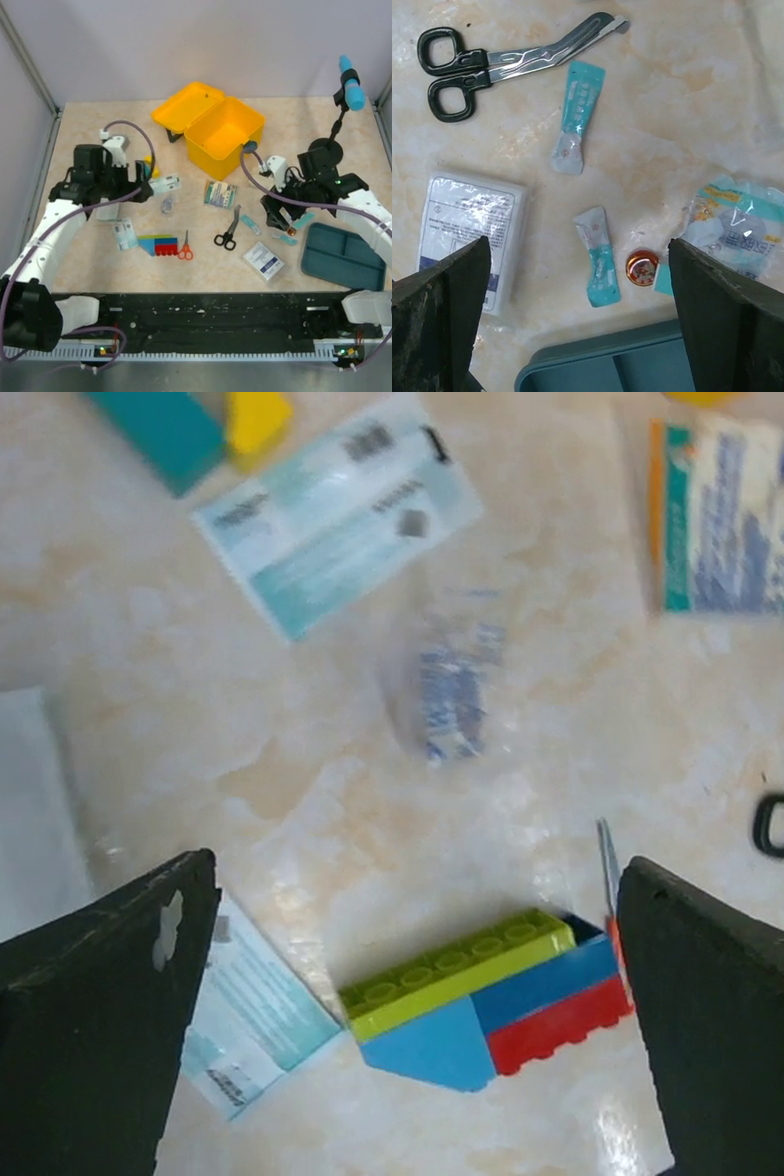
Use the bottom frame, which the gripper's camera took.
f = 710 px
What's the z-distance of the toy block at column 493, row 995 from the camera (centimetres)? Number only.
28.0

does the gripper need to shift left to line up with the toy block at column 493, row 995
no

